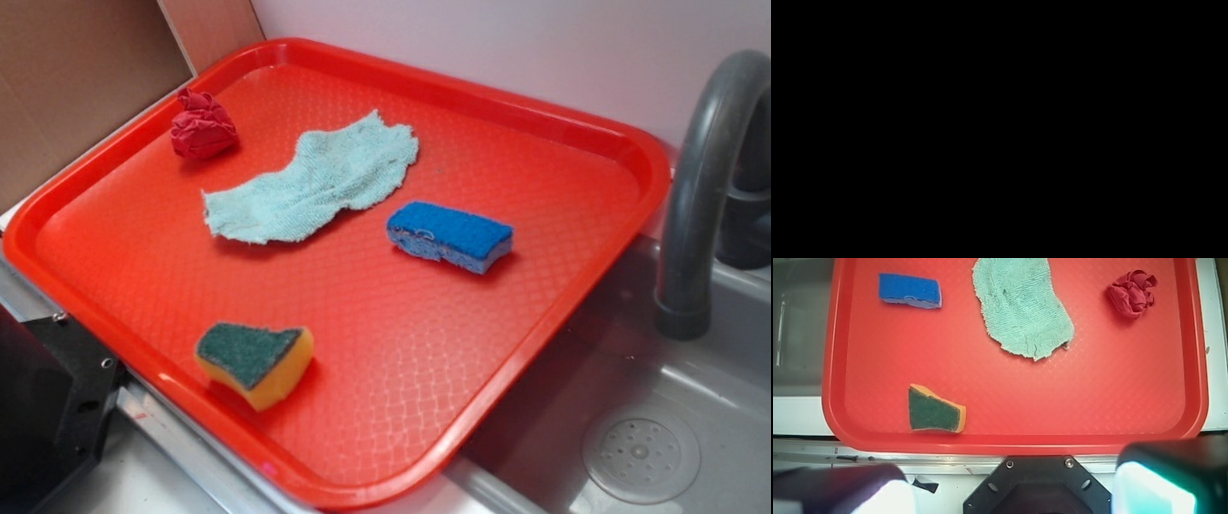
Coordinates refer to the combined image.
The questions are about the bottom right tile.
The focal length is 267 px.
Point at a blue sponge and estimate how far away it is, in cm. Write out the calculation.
Pixel: (909, 290)
Edge pixels: (908, 305), (913, 276)
Size in pixels = √((913 - 908)² + (305 - 276)²) = 29 px
True size ≈ 3.1 cm
Distance = focal length × true size / size in pixels = 267 × 3.1 / 29 = 28.5 cm
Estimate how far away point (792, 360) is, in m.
0.316
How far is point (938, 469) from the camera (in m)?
0.277
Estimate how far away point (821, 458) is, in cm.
27.3
